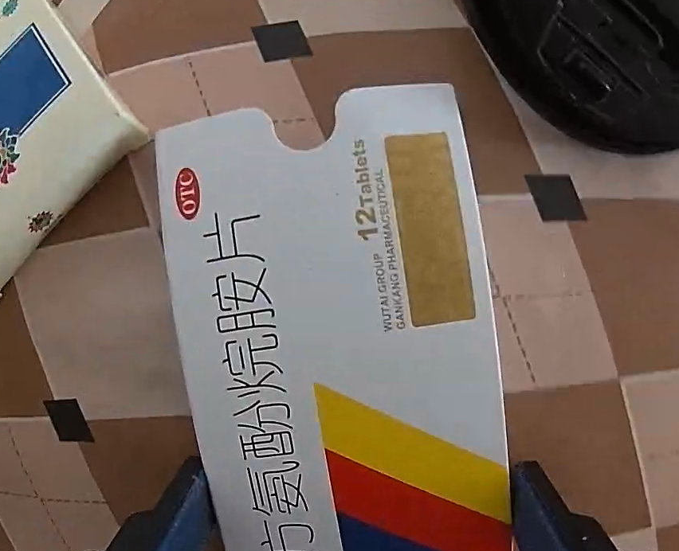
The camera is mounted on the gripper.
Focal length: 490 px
### What's the camera's distance to the spot at pixel [469, 368], in cm?
12.3cm

### Quick one: depth of the flat striped tablet box @ [341, 355], in cm?
12.4cm

